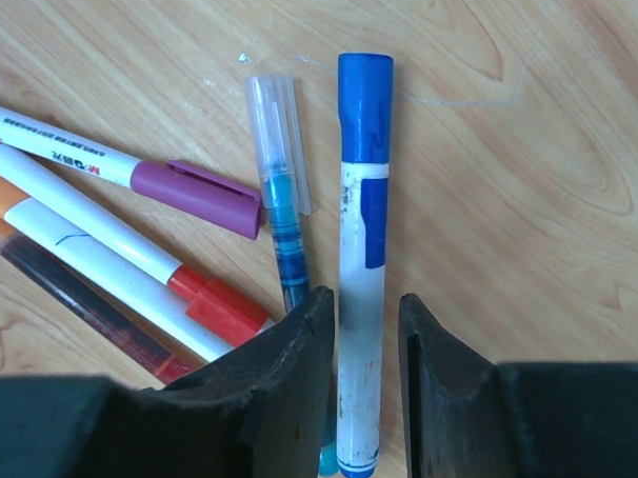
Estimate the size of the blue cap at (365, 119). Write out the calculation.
Physical span: about 3.0 cm
Endpoints: (365, 54), (365, 162)
Span in the image = 162 - 54 = 108 px
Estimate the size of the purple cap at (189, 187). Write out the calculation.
Physical span: about 4.1 cm
Endpoints: (136, 166), (259, 216)
Span in the image = sqrt((259 - 136)^2 + (216 - 166)^2) = 133 px
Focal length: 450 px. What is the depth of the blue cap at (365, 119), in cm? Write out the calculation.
Depth = focal length * physical span / span in the image = 450 * 3.0 / 108 = 12.5 cm
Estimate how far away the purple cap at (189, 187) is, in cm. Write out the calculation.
Depth = focal length * physical span / span in the image = 450 * 4.1 / 133 = 13.9 cm
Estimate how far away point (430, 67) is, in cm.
14.0
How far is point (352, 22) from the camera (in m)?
0.137
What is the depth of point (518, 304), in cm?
15.8
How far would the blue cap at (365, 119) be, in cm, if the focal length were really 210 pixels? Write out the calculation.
Depth = focal length * physical span / span in the image = 210 * 3.0 / 108 = 5.8 cm
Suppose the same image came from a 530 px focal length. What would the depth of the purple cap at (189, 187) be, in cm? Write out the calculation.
Depth = focal length * physical span / span in the image = 530 * 4.1 / 133 = 16.3 cm
